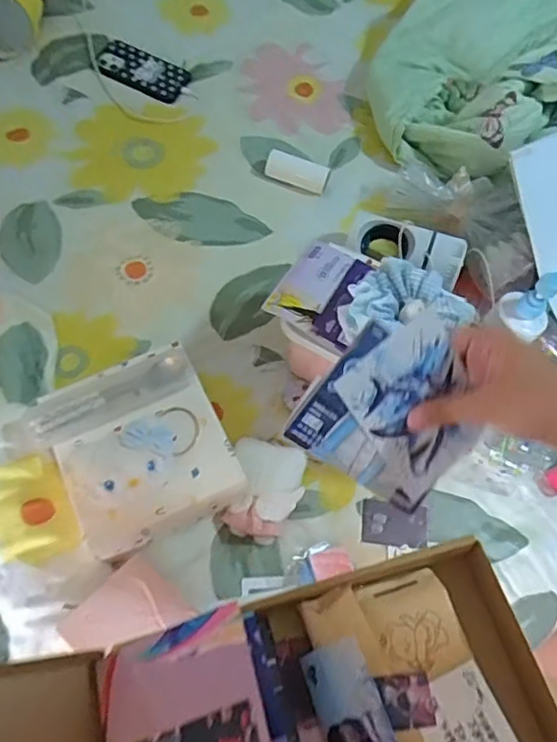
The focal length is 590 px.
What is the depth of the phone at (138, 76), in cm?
104.6
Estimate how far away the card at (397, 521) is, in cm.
75.8
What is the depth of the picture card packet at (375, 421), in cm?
43.4
